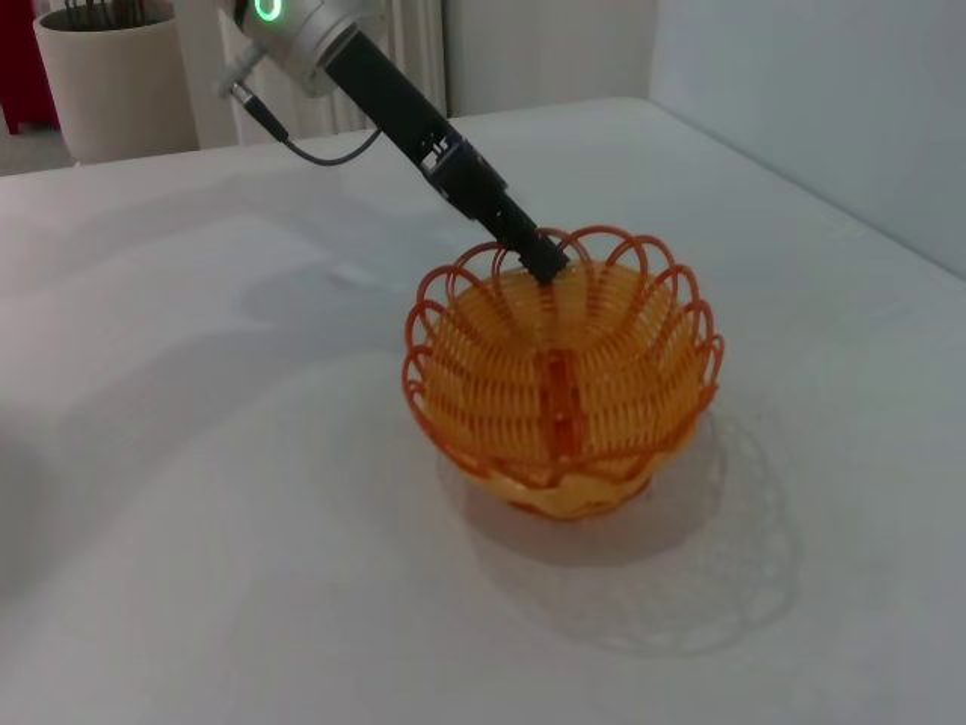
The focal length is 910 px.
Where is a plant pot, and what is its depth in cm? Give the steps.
Location: (113, 76)
Opposite edges: (51, 90), (183, 65)
Size in pixels = sqrt((183 - 51)^2 + (90 - 65)^2) = 134 px
Physical size: about 25.3 cm
Depth = focal length * physical size / size in pixels = 910 * 25.3 / 134 = 171.8 cm
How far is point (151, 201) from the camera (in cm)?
63.8
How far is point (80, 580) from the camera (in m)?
0.335
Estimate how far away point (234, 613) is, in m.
0.320
